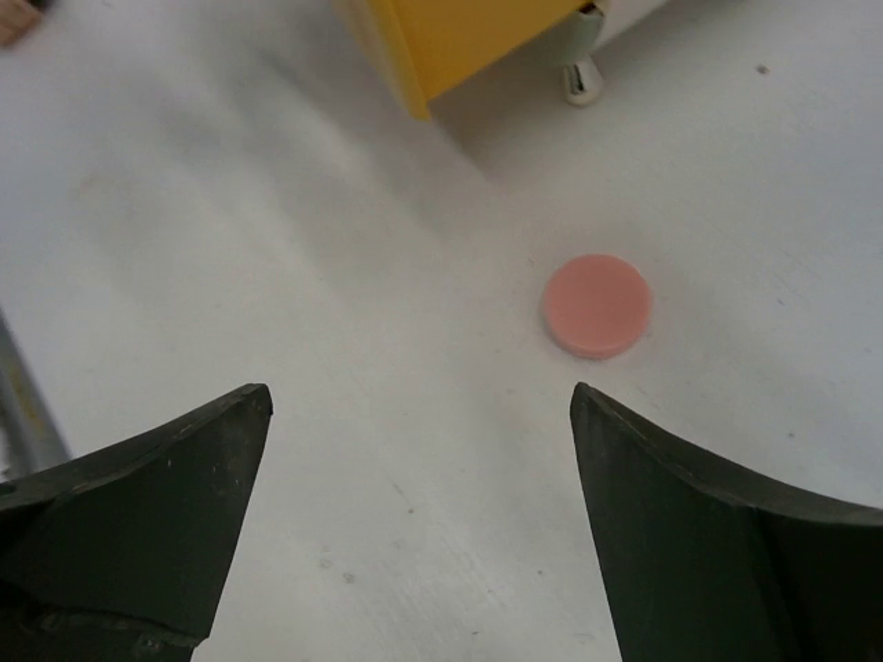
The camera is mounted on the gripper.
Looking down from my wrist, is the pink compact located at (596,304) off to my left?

no

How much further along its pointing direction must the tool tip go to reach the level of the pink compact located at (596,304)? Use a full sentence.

The forward distance from the fingertips along the gripper's pointing direction to the pink compact located at (596,304) is 11.3 centimetres.

